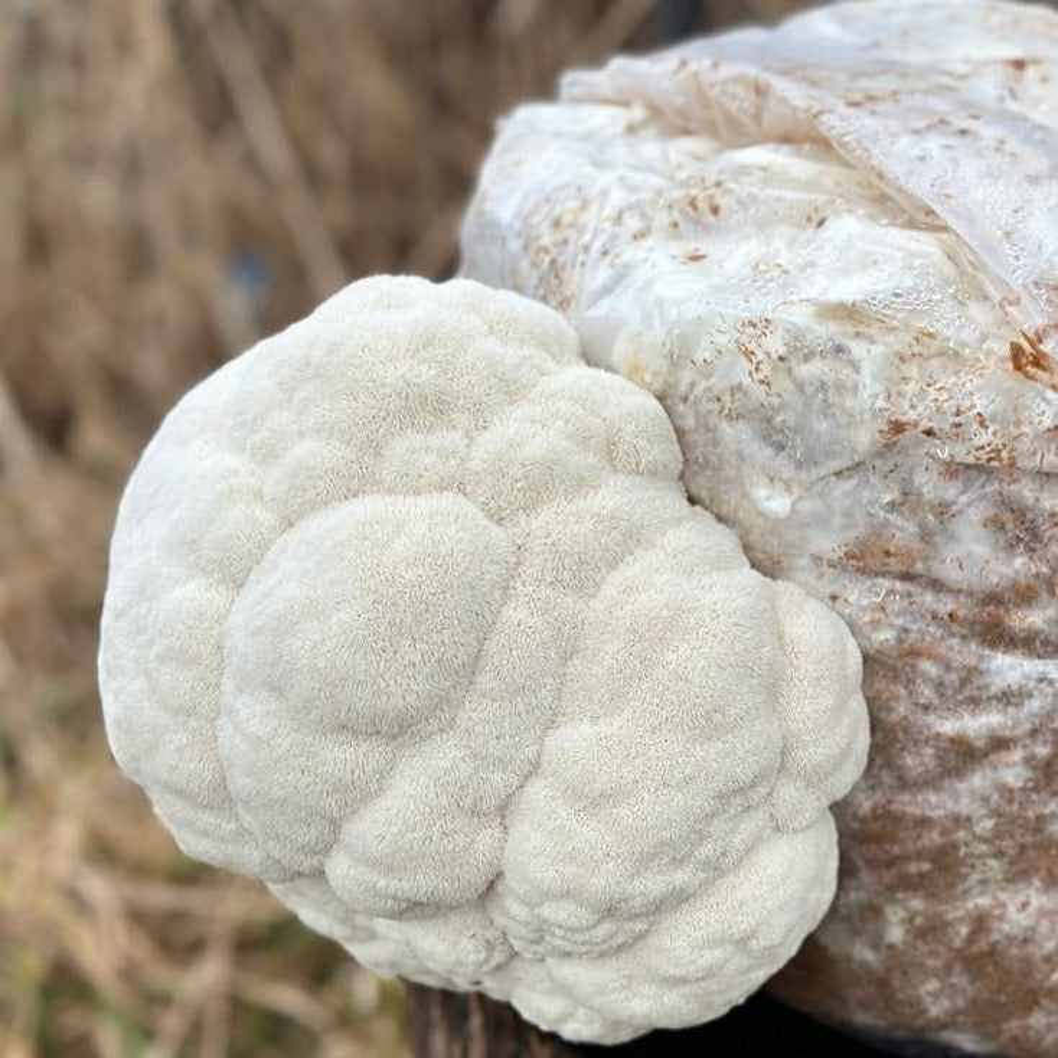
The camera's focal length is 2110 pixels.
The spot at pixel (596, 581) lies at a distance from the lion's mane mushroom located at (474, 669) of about 0.030m.
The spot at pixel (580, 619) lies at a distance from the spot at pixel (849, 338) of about 0.077m.
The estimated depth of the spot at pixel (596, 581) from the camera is 0.422m.
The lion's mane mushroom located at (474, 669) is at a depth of 0.417m.
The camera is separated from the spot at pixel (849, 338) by 0.418m.
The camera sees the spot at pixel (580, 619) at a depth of 0.421m.
